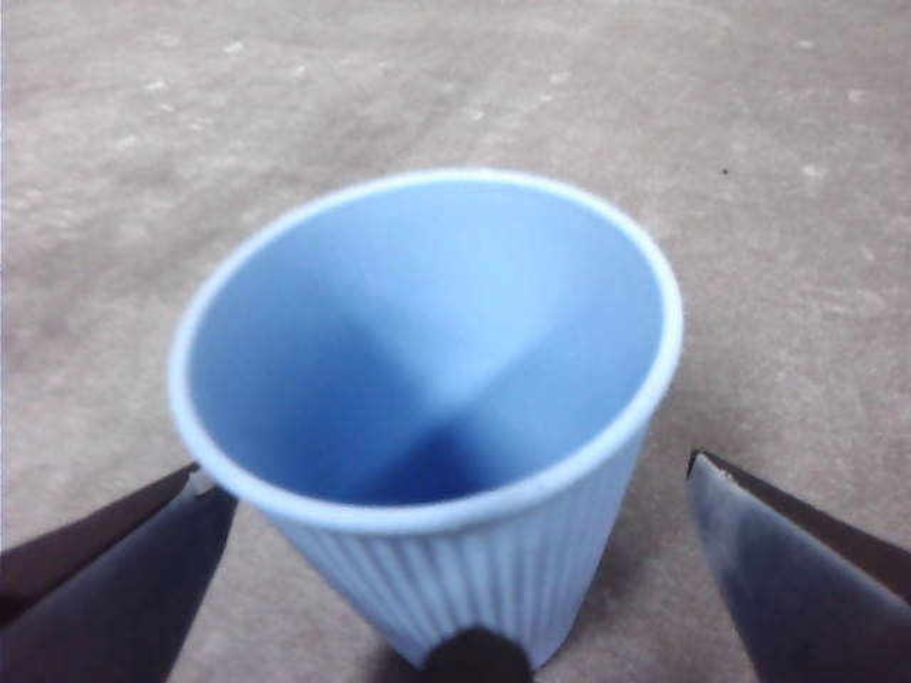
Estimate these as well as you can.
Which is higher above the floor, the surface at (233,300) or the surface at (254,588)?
It's the surface at (233,300).
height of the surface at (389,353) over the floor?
Its height is 2.7 inches.
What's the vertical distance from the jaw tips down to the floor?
The drop is 2.5 inches.
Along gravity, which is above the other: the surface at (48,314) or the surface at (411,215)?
The surface at (411,215) is higher.
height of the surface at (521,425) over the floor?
Its height is 1.7 inches.
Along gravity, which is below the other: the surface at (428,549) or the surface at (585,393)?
The surface at (585,393) is lower.
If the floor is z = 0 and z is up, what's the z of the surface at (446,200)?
Its height is 3.9 inches.
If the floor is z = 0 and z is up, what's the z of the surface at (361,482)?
It's 1.6 inches up.
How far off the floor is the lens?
It's 7.0 inches up.
